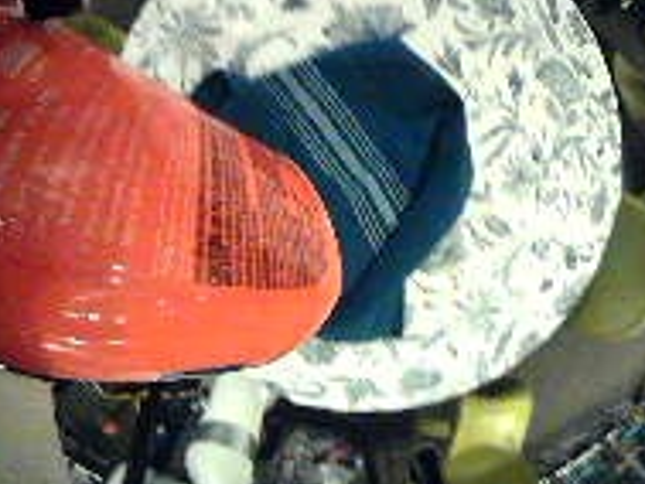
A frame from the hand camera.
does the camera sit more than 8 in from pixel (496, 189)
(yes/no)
Yes.
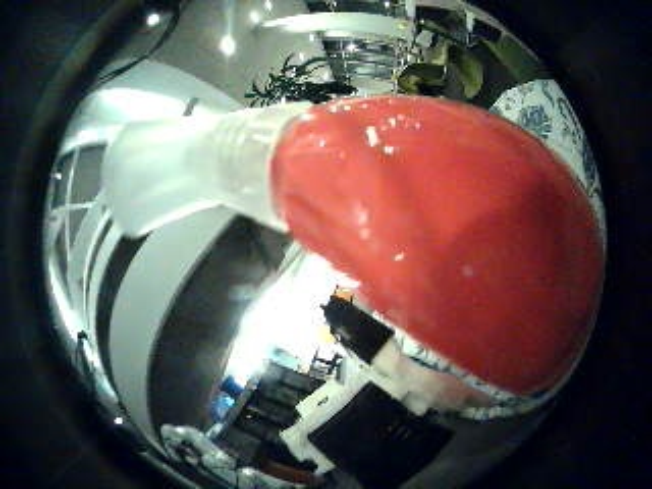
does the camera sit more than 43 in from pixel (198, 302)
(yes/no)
Yes.
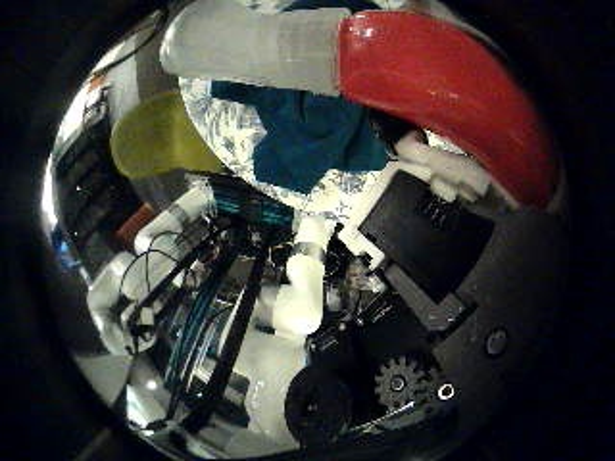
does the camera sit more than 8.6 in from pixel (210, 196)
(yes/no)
Yes.
